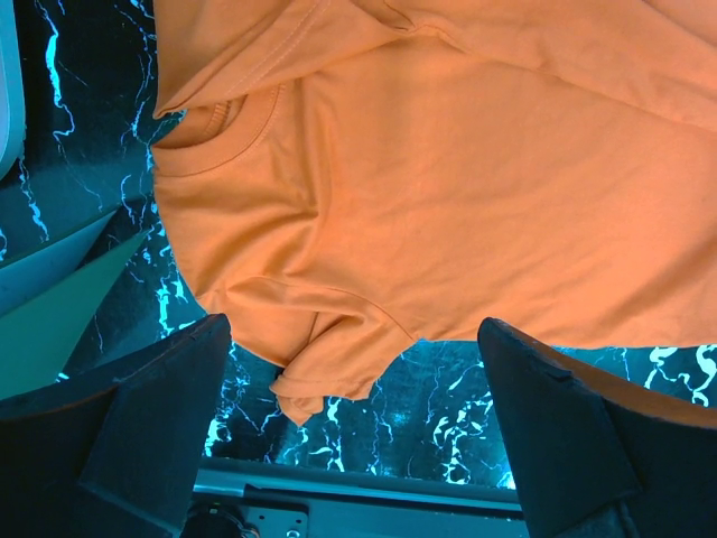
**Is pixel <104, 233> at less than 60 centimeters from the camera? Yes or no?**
Yes

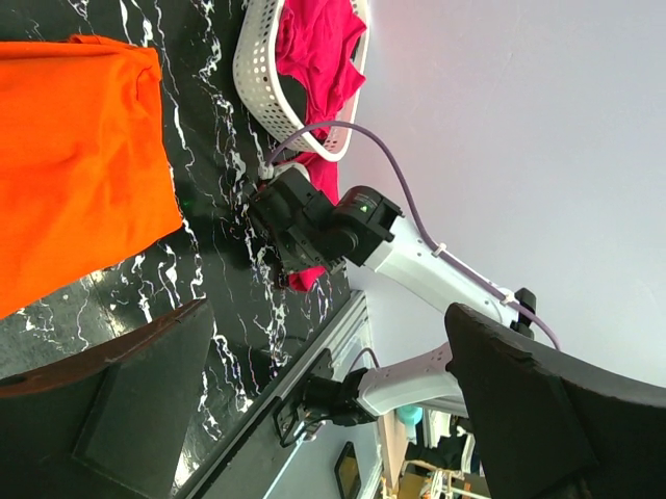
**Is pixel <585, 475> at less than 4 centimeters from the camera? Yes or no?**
No

